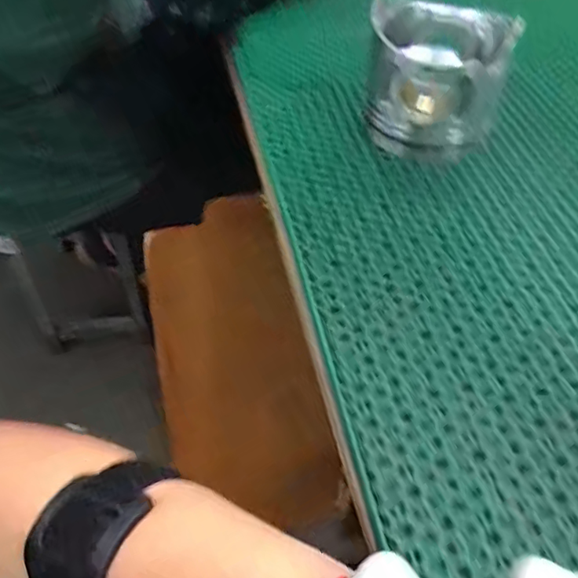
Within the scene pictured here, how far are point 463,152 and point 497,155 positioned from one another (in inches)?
1.10

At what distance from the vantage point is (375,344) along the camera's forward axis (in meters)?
0.353

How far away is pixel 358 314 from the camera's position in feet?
1.214

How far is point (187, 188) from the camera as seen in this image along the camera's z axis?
120.8cm

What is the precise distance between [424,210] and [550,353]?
0.145 metres

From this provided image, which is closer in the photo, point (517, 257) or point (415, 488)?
point (415, 488)

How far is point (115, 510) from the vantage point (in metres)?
0.201

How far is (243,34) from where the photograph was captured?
577 mm

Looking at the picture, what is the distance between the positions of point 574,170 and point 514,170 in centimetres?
4.9

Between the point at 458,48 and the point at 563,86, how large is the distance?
17.6 cm

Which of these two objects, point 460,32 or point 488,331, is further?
point 460,32

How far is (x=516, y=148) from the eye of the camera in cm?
47.7

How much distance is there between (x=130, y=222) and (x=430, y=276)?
779 millimetres

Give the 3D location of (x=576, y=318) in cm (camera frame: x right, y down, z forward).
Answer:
(18.8, 1.9, 36.4)

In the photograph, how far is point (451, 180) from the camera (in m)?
0.459

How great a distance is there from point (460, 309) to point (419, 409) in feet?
0.273

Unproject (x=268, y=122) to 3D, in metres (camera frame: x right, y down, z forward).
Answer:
(-0.019, -0.155, 0.528)

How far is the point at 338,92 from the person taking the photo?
531 mm

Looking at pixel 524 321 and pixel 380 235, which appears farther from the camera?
pixel 380 235

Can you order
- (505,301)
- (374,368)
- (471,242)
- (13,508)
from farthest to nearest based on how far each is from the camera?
(471,242)
(505,301)
(374,368)
(13,508)

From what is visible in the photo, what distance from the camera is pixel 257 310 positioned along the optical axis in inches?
41.04

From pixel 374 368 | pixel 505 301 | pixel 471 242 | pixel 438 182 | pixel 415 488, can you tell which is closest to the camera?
pixel 415 488

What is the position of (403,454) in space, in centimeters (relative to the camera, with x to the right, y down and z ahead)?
(6.2, 9.0, 30.7)
